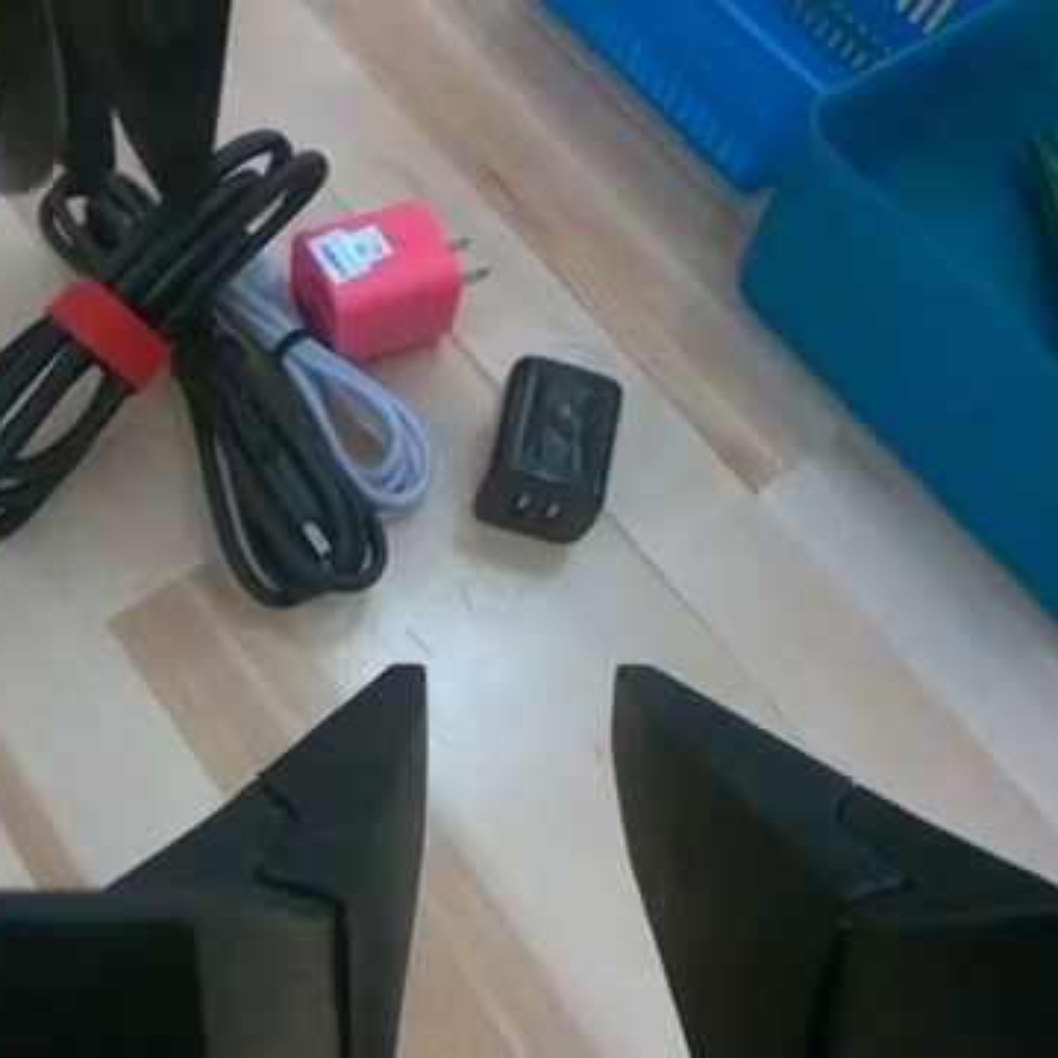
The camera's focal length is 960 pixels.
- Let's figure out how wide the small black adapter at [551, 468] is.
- about 3.0 cm
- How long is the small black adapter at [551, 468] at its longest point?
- about 4.7 cm
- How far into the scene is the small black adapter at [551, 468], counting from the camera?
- about 24.5 cm
